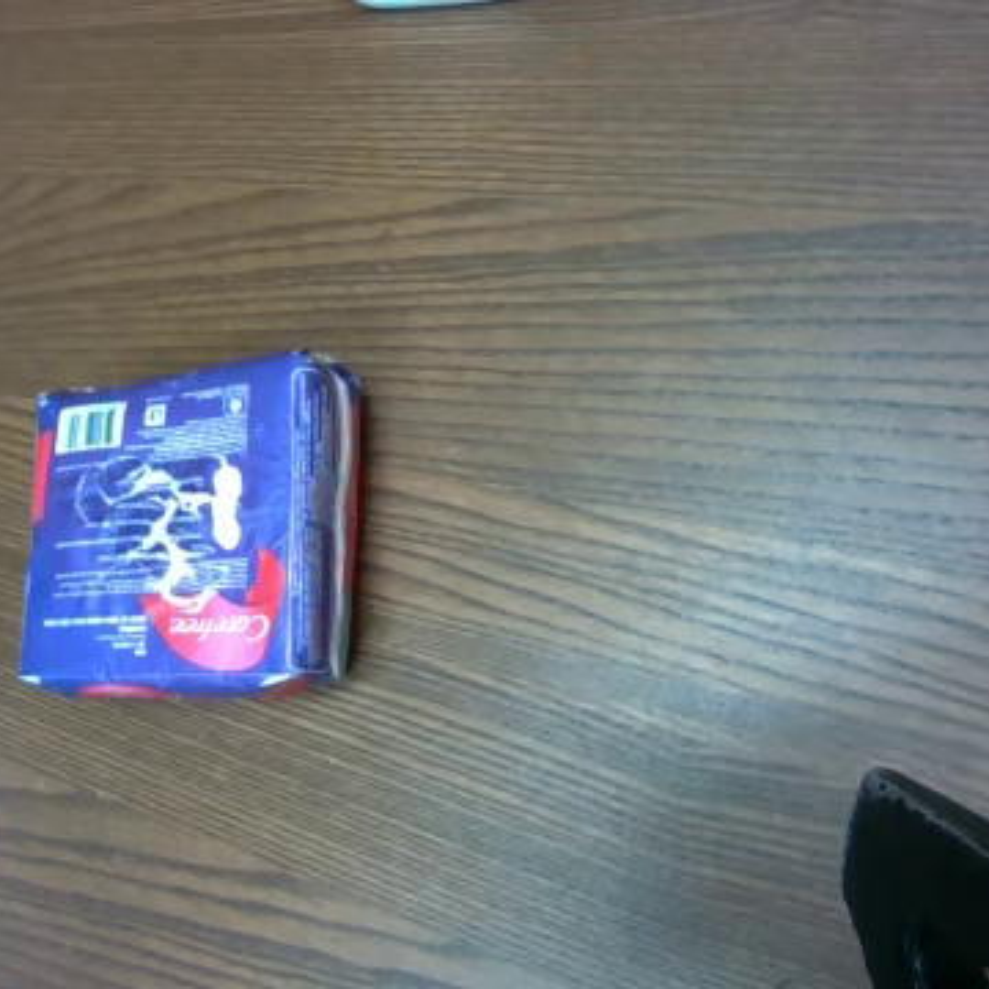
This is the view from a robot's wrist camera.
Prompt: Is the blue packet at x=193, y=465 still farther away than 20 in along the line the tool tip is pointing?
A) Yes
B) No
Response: B) No

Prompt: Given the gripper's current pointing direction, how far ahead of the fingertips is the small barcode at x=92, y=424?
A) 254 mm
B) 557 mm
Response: A) 254 mm

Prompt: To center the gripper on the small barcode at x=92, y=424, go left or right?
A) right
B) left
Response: B) left

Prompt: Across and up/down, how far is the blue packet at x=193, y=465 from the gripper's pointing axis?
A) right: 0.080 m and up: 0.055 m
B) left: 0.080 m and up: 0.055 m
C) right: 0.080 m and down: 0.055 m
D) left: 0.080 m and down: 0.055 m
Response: D) left: 0.080 m and down: 0.055 m

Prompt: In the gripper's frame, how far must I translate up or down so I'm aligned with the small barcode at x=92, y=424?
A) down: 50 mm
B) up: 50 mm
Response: A) down: 50 mm

